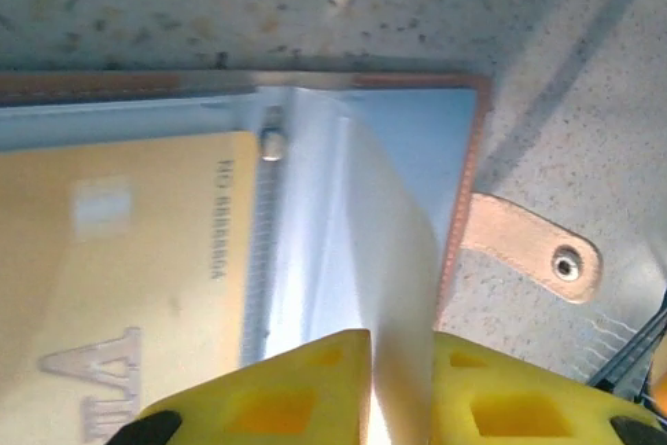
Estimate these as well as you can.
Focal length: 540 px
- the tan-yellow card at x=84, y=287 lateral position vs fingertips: 50 mm left
